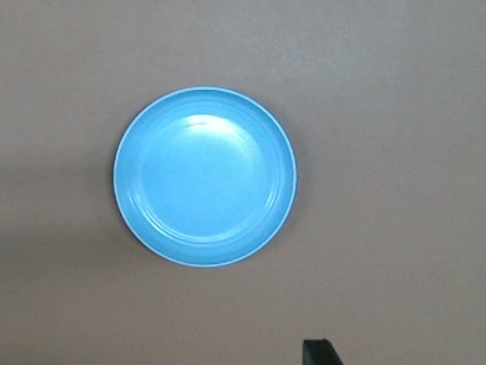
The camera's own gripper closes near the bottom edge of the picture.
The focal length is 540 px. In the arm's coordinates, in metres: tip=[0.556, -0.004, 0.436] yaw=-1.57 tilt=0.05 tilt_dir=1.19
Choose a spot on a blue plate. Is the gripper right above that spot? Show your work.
Blue plate: at (205, 165)
Where the gripper would land: (185, 168)
Gap right in the image ≈ 0.021 m
Gap up in the image ≈ 0.003 m
Image right, in the arm's axes = (cos(yaw), sin(yaw)) = (cos(-1.57), sin(-1.57)) = (0.001, -1.000)
Image up, in the arm's axes = (-sin(yaw), cos(yaw)) = (1.000, 0.001)
Move = gap right × image right + gap up × image up = 0.021 × (0.001, -1.000) + 0.003 × (1.000, 0.001) = (0.003, -0.021) m
Target = tip + move = (0.556, -0.004) + (0.003, -0.021) = (0.559, -0.025) m
Length of the move = √(0.003² + (-0.021)²) = 0.021 m
Lined up (within 0.02 m)? 0.021 ≥ 0.02, so no
